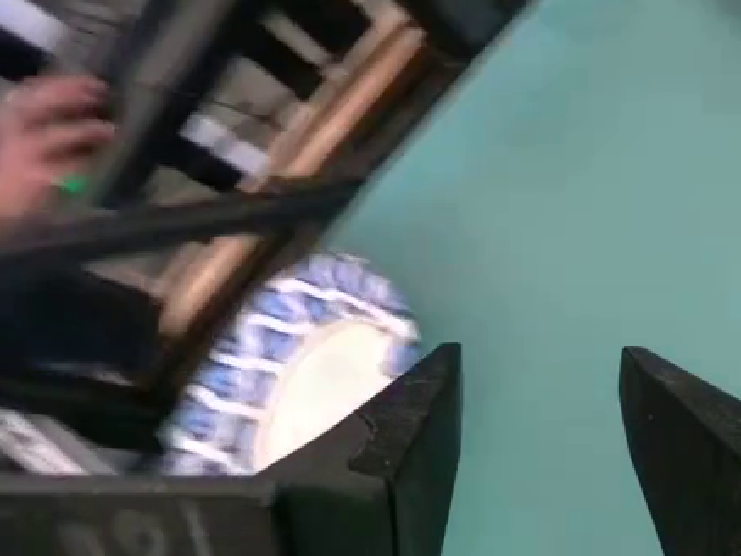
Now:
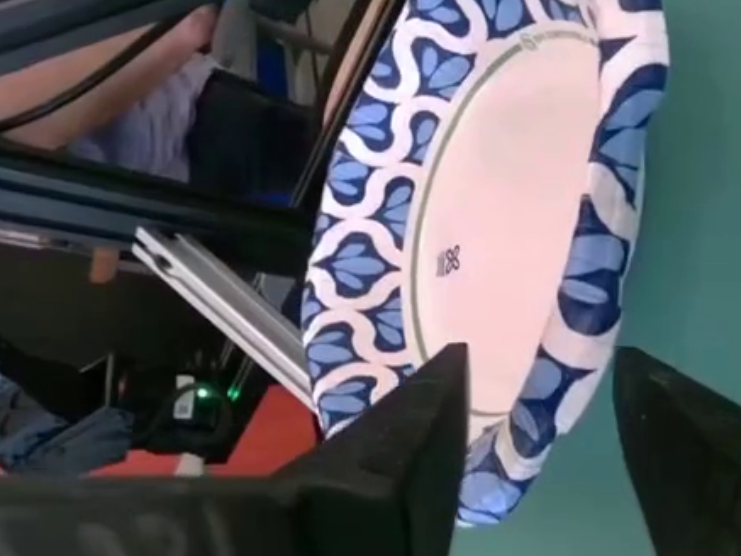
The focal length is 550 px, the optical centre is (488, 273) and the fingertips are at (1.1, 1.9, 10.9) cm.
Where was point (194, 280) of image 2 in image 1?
[53, 453]
